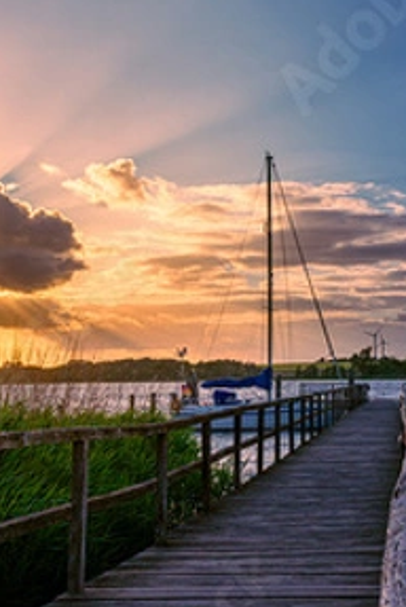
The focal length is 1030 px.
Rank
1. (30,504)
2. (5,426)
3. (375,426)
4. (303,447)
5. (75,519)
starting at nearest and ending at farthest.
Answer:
1. (75,519)
2. (30,504)
3. (5,426)
4. (303,447)
5. (375,426)

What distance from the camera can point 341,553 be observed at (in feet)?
30.2

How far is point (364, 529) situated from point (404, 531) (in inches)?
200

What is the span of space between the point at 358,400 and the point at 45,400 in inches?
1281

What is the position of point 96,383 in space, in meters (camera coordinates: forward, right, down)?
(15.71, -1.58, 1.18)

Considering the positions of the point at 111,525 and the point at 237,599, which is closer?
the point at 237,599

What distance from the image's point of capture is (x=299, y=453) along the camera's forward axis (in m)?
20.4

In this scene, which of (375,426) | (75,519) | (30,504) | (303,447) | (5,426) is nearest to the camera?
(75,519)

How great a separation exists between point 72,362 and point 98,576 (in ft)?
23.4

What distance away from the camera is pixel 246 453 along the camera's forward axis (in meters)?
40.0

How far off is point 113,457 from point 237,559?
10.3 ft

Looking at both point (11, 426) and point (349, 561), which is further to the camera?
point (11, 426)

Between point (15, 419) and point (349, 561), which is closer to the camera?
point (349, 561)

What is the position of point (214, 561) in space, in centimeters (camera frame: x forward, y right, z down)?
(880, 10, 210)

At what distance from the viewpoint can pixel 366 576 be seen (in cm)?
804

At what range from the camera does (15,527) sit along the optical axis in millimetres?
6256

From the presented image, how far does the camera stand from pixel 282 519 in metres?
11.4

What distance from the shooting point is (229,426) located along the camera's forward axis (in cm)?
4526

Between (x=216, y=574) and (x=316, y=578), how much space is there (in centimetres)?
77

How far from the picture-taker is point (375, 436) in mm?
24981

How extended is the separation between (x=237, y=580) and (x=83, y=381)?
7808 millimetres

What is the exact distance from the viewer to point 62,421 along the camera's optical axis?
13.2m

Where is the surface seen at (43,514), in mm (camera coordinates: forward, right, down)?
(6658, -983, 1297)
